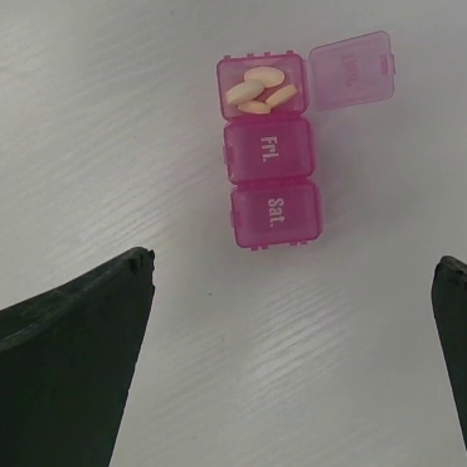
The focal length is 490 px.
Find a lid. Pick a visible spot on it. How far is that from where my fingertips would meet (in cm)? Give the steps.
Where the fingertips would meet: at (289, 264), depth: about 14.9 cm
Lid: at (351, 69), depth: about 20.6 cm
Forward = object depth - fingertip depth = 20.6 - 14.9 = 5.7 cm
Right of the fingertips: about 2.5 cm
Down from the fingertips: about -7.4 cm
Total distance = sqrt(forward^2 + right^2 + down^2) = sqrt(5.7^2 + 2.5^2 + (-7.4)^2) = 9.7 cm
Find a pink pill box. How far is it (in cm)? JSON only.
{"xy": [270, 155], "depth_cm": 21.7}
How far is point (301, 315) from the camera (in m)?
0.24
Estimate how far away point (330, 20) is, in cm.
23.7
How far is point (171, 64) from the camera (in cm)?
23.1
